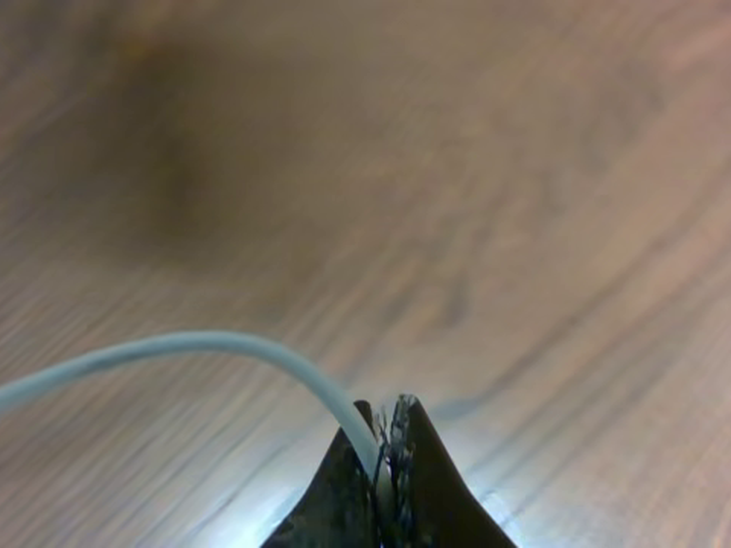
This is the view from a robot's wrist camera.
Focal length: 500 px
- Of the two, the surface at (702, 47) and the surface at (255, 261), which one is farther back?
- the surface at (702, 47)
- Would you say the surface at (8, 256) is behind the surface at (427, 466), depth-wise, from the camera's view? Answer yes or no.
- yes
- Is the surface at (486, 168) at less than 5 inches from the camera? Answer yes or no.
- no
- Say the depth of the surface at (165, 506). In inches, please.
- 7.8 inches
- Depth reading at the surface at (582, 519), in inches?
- 9.1 inches
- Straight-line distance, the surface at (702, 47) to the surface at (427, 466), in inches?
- 12.3 inches
